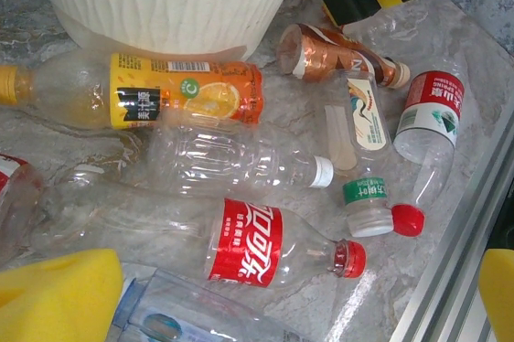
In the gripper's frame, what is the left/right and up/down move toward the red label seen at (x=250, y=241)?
0.034 meters left, 0.108 meters down
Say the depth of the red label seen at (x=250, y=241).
Around 0.256 meters
